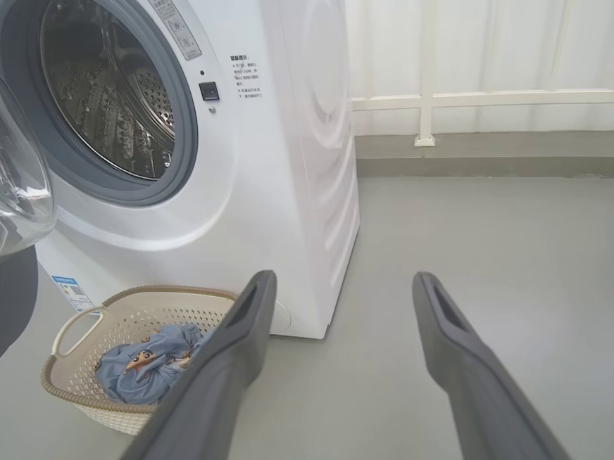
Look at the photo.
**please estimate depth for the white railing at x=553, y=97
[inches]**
43.6 in.

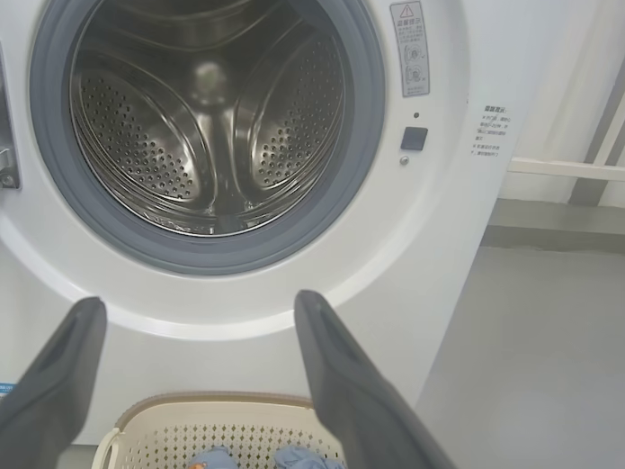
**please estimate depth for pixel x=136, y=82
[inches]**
16.2 in.

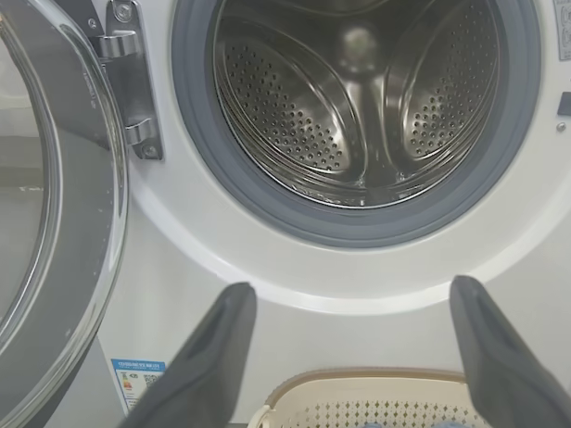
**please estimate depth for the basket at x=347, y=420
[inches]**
22.2 in.

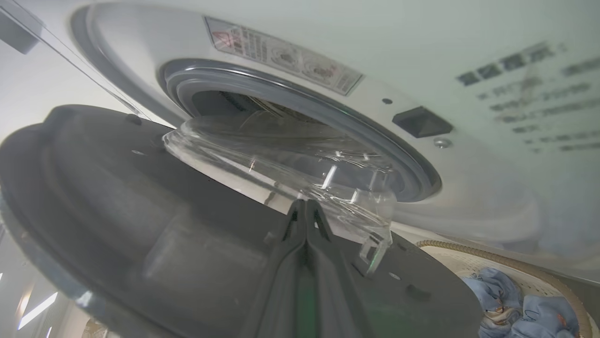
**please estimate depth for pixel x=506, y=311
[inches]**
14.0 in.

